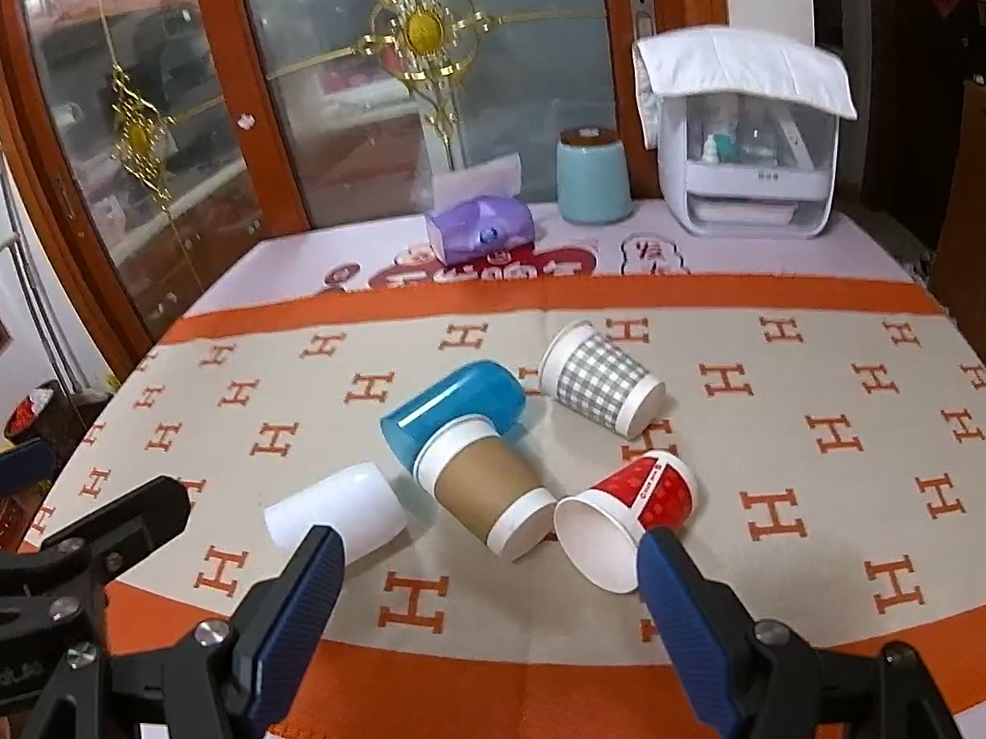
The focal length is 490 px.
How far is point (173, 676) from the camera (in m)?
0.061
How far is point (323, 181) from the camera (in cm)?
83.7
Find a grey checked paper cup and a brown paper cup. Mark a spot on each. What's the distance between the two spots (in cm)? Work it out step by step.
Grey checked paper cup: pixel (602, 383), depth ≈ 36.8 cm
Brown paper cup: pixel (468, 467), depth ≈ 31.5 cm
Gap across the image ≈ 11.4 cm
Depth gap = 36.8 - 31.5 = 5.3 cm
Distance = √(gap across the image² + depth gap²) = √(11.4² + 5.3²) = 12.6 cm
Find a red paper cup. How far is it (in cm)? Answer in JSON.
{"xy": [602, 524], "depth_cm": 28.4}
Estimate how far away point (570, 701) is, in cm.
24.9
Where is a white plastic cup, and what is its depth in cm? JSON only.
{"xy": [357, 503], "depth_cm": 32.1}
